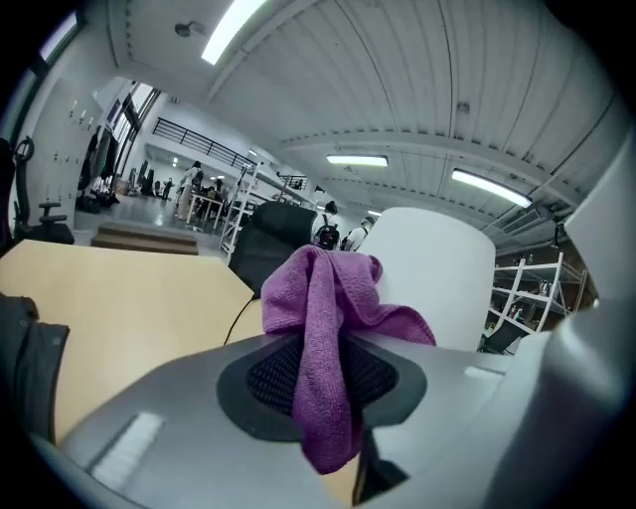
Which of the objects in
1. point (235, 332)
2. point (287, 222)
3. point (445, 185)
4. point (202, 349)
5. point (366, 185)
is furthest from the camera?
point (366, 185)

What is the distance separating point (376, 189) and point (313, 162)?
72.55 inches

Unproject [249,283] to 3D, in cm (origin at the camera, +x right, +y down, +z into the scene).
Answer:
(-29.7, 12.9, 62.3)

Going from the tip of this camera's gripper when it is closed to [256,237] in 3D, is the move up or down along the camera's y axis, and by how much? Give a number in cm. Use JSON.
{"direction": "up", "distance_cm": 13.9}

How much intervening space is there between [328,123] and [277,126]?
1.17m

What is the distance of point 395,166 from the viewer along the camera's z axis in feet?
8.28

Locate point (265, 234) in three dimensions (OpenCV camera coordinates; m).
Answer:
(-0.242, -0.097, 0.680)

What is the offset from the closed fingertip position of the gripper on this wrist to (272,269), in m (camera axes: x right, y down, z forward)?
(-0.195, 0.010, 0.503)

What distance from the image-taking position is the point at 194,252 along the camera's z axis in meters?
2.15

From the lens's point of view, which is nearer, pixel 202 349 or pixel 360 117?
pixel 202 349

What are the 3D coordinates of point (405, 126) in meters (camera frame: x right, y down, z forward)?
(1.187, -1.719, 1.468)

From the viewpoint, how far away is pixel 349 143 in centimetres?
214.6

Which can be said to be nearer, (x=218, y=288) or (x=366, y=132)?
(x=218, y=288)

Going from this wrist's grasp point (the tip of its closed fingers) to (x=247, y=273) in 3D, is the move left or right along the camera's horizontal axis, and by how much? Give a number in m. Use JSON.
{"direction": "left", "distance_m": 0.323}

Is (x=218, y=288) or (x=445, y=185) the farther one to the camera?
(x=445, y=185)

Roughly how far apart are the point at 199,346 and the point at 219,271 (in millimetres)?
420

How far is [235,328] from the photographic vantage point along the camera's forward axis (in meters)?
0.35

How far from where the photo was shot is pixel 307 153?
10.825 ft

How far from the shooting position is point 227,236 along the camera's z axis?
2995mm

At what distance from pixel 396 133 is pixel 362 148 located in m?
0.82

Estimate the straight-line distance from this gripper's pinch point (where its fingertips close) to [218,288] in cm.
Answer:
53.2

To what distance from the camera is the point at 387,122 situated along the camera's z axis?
5.100ft

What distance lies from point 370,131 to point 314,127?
40.53 inches

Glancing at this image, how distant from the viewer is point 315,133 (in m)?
2.43

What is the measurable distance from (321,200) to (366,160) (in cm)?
252.0

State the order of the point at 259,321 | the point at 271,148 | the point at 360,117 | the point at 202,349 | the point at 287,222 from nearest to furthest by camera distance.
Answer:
the point at 202,349
the point at 259,321
the point at 287,222
the point at 360,117
the point at 271,148

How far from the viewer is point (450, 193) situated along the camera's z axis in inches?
92.80
